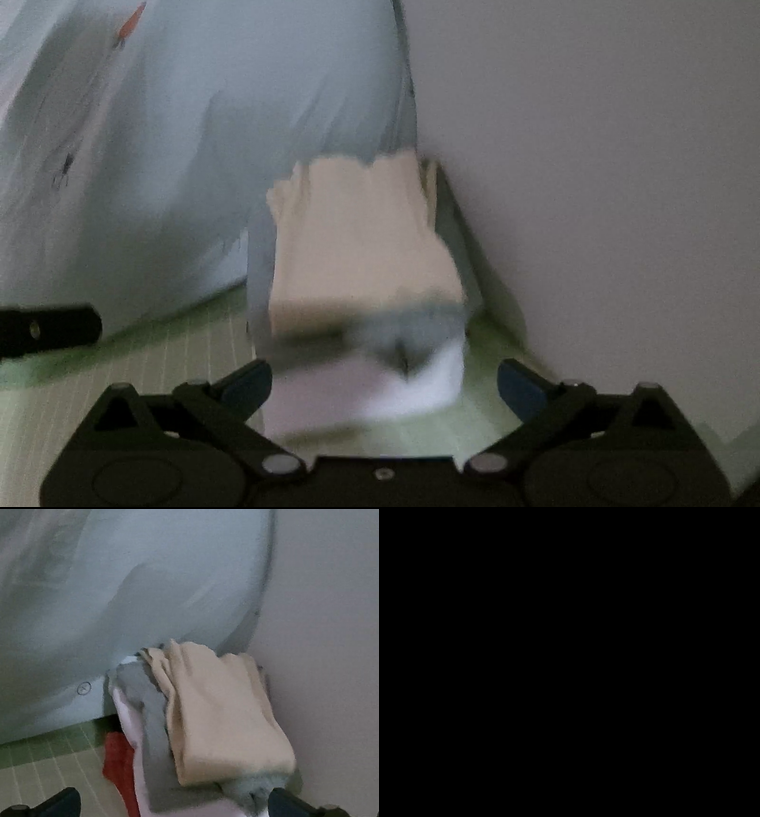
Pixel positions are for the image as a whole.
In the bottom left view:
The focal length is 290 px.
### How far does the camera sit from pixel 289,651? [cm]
45.9

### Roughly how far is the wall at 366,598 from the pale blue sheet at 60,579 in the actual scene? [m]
0.425

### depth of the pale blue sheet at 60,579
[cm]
33.3

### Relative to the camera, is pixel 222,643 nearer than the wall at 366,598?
no

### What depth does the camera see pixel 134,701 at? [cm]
37.6

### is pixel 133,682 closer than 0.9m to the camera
yes

